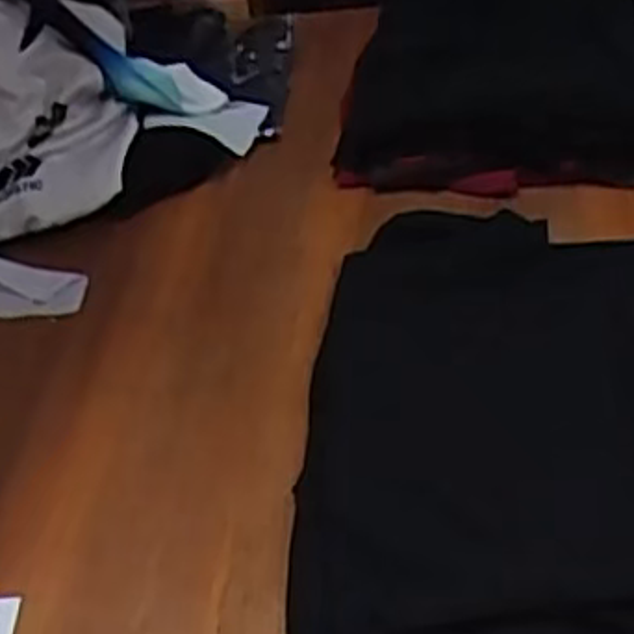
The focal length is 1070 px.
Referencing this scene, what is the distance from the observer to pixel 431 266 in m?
1.184

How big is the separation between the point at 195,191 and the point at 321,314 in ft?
0.769

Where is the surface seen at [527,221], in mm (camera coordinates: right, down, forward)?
(240, -108, 1218)

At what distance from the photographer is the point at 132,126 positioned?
1.397 meters

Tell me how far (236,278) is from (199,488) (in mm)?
339

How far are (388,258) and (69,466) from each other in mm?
411

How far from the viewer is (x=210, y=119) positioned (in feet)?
4.601

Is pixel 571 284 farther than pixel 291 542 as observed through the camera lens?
Yes

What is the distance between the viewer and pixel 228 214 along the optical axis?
1250 mm

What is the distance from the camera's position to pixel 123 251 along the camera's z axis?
49.62 inches

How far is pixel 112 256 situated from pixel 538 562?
2.119 feet

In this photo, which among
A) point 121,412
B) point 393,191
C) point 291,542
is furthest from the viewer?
point 393,191

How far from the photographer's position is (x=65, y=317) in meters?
1.218

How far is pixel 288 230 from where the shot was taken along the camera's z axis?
1245 millimetres

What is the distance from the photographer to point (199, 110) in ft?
4.613

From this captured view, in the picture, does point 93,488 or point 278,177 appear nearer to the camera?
point 93,488

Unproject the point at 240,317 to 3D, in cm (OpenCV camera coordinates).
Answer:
(-8.5, 0.2, 120.4)

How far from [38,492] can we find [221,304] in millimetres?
321

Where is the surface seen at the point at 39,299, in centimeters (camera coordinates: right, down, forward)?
(-31.2, -1.8, 123.1)

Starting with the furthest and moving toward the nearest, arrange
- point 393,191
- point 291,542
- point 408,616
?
point 393,191
point 291,542
point 408,616

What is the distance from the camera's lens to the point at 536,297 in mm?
1156

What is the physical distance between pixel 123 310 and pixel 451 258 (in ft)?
1.222

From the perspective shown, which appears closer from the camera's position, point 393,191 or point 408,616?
point 408,616
